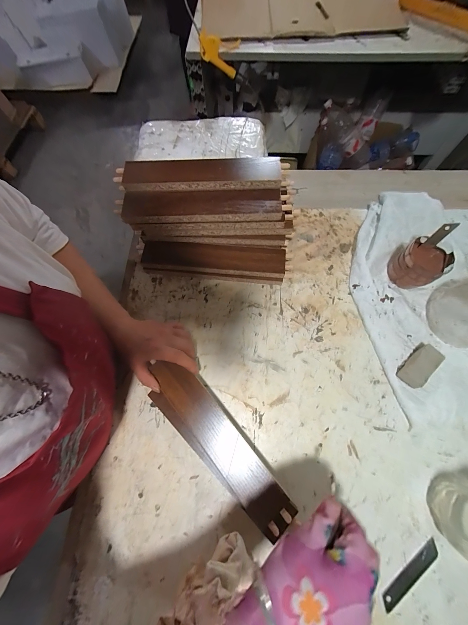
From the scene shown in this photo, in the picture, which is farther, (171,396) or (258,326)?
(258,326)

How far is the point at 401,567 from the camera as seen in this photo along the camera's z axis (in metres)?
0.287

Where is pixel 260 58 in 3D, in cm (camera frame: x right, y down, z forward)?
(8.6, -82.7, 73.5)

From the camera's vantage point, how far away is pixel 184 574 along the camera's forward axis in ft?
0.943

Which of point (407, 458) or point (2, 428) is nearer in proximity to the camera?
point (2, 428)

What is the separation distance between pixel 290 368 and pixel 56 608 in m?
0.435

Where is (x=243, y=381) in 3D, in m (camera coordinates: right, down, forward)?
(0.016, 0.111, 0.363)

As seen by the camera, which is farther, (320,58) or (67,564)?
(320,58)

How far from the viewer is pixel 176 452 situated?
1.101 ft

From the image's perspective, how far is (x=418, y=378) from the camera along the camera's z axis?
0.330 metres

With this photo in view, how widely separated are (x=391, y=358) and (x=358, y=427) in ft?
0.391

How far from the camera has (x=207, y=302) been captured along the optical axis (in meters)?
0.409

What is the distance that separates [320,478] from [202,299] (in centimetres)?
32.8

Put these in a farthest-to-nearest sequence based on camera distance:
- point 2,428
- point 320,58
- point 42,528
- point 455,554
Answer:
point 320,58
point 455,554
point 42,528
point 2,428

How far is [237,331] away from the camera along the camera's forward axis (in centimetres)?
38.7

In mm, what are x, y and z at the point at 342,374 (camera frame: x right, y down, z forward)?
(175, 100, 362)

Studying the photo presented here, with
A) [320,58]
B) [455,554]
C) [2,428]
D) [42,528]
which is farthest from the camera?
[320,58]

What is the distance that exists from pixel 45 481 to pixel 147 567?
0.735ft

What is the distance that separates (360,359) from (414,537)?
0.232 metres

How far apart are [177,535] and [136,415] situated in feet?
0.546

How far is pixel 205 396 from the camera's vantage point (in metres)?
0.335

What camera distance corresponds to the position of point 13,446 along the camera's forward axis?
17.3 cm

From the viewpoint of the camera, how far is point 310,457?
328mm
